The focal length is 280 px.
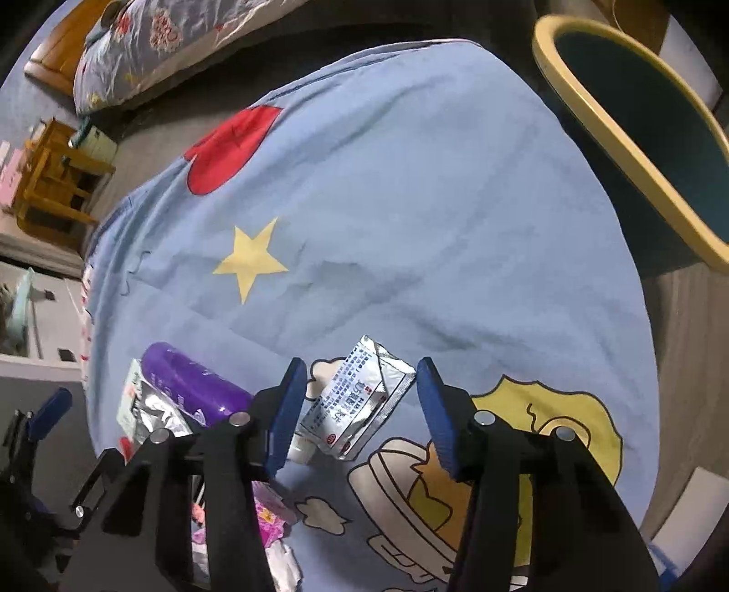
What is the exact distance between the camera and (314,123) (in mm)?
156

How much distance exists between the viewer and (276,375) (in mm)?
143

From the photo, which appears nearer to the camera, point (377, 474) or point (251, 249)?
point (377, 474)

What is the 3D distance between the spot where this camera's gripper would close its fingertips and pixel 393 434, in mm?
32

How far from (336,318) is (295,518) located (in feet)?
0.340

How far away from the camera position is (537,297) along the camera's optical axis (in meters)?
0.110

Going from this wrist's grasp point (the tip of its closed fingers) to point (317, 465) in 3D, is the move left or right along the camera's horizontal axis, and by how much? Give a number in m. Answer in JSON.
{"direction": "left", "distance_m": 0.024}

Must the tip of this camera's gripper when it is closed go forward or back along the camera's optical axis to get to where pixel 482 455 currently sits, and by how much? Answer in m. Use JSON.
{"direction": "back", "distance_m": 0.067}

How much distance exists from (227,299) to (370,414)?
0.109 metres

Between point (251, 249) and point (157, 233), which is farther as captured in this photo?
point (157, 233)

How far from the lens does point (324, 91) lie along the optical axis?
0.160 m

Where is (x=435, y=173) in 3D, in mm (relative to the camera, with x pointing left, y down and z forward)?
(-39, -65, 132)

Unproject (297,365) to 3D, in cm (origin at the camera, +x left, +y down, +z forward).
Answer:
(2.6, 2.8, 11.1)

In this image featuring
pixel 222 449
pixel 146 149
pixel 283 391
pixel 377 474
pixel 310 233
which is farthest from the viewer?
pixel 146 149

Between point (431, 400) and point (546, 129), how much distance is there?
0.161 m

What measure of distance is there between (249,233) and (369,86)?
5.03 inches

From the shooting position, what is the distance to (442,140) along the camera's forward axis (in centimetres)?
13.3

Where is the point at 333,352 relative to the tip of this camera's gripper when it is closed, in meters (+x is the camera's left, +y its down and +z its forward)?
(0.014, -0.010, 0.006)

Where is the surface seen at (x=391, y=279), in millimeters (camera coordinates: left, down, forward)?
(-14, -9, 131)

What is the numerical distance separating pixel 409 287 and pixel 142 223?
0.238 metres

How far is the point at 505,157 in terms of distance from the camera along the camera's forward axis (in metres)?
0.122

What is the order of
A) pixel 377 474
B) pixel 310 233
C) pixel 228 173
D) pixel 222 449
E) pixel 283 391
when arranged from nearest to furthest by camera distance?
1. pixel 222 449
2. pixel 283 391
3. pixel 377 474
4. pixel 310 233
5. pixel 228 173

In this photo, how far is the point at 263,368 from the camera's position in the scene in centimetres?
14.6

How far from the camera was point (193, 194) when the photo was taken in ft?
0.587

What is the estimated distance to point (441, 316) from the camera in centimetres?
12.2

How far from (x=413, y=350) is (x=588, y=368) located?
87mm

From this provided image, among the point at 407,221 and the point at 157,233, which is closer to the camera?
the point at 407,221
